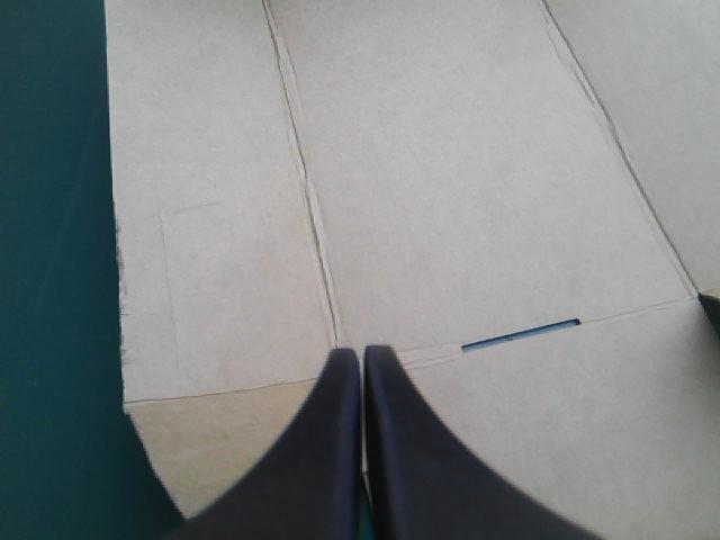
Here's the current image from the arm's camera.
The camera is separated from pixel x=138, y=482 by 0.248 m.
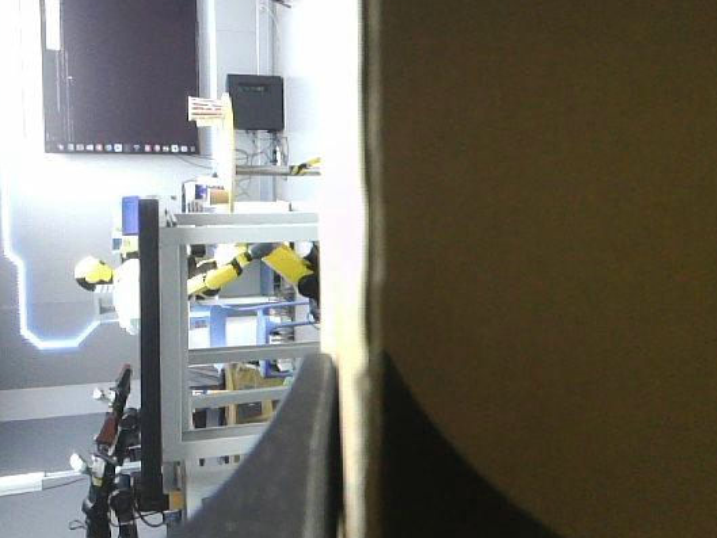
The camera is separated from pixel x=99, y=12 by 6.604 m.
